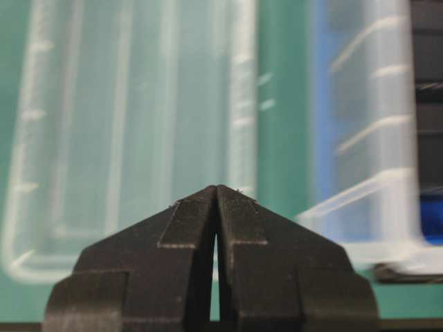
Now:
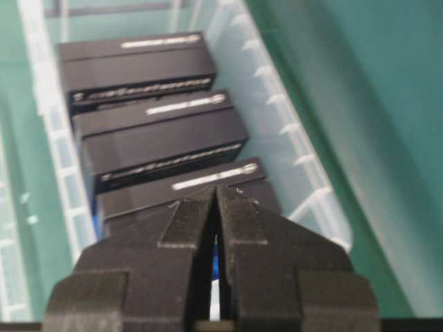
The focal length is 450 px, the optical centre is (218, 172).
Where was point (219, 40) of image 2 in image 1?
out of view
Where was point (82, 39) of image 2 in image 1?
out of view
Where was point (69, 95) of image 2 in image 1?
out of view
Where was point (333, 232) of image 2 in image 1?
out of view
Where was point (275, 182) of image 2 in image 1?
out of view
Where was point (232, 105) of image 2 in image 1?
out of view
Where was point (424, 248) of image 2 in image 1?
out of view
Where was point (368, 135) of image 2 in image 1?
out of view
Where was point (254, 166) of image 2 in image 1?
out of view
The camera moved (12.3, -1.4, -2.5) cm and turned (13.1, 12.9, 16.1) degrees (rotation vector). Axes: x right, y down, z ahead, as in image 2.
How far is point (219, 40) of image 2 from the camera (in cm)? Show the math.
Same point in image 1: out of view, so can't triangulate
Depth ≈ 45.6 cm
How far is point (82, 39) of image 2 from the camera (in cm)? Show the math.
Same point in image 1: out of view, so can't triangulate
Depth ≈ 46.7 cm
